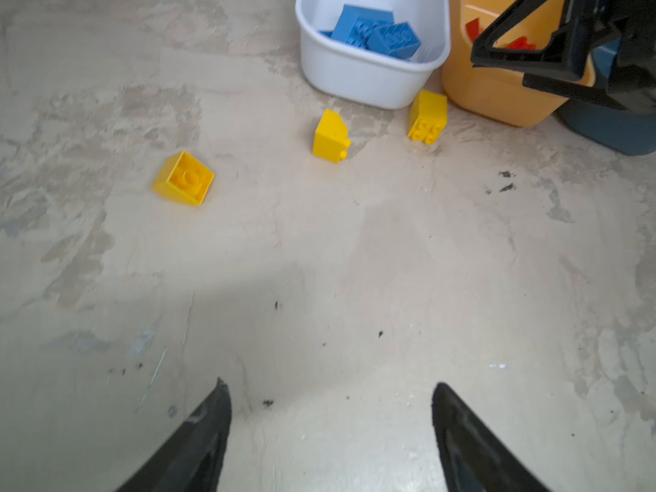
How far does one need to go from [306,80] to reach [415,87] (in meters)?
0.125

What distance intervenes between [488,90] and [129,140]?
0.380 metres

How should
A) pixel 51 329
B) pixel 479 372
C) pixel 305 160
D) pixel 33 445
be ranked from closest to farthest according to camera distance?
pixel 33 445 → pixel 51 329 → pixel 479 372 → pixel 305 160

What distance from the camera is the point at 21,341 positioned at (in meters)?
0.192

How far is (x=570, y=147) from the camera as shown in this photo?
1.160 ft

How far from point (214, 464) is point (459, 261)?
249mm

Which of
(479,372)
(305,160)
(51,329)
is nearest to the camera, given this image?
(51,329)

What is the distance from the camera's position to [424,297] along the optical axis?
24.8cm

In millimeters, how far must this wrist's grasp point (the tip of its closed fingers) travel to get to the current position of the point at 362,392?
133

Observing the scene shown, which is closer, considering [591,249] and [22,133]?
[22,133]

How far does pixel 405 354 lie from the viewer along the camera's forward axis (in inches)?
8.99

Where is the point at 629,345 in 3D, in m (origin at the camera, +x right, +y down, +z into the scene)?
(0.289, 0.088, 0.263)

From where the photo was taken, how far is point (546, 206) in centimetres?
31.0

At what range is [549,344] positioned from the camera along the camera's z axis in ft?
0.823

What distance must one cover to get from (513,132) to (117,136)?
44.6 cm

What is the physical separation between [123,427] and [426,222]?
28.3cm

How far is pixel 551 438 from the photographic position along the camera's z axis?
0.223 meters

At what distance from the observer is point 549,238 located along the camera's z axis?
0.295 meters

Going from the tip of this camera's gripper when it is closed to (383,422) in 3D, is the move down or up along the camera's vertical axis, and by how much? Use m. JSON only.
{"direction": "down", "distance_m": 0.074}

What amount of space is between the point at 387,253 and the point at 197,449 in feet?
0.686

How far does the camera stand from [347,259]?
0.819 feet

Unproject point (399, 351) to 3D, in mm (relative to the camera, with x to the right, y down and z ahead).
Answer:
(58, 80, 228)

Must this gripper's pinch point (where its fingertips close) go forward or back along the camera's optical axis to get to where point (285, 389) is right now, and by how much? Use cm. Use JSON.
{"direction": "forward", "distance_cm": 11.1}

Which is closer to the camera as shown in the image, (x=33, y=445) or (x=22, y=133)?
(x=33, y=445)

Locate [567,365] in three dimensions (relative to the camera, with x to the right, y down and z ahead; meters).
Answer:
(0.213, 0.099, 0.246)

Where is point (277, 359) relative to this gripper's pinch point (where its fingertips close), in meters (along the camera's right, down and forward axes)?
(-0.039, 0.032, 0.117)

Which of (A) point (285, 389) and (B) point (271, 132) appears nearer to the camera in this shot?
(A) point (285, 389)
